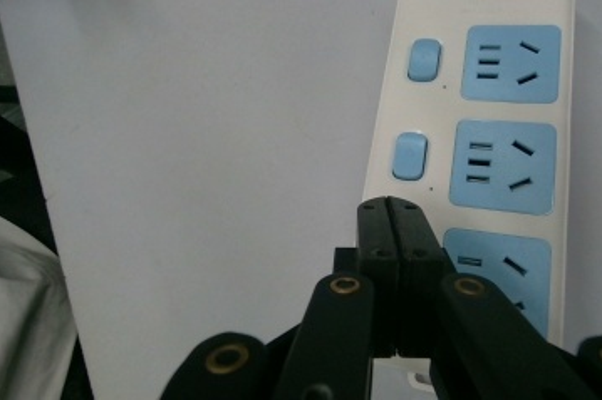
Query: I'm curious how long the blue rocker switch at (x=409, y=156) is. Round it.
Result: 0.02 metres.
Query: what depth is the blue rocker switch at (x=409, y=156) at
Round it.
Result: 0.14 metres.
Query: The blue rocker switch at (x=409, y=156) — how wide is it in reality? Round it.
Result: 0.01 metres.
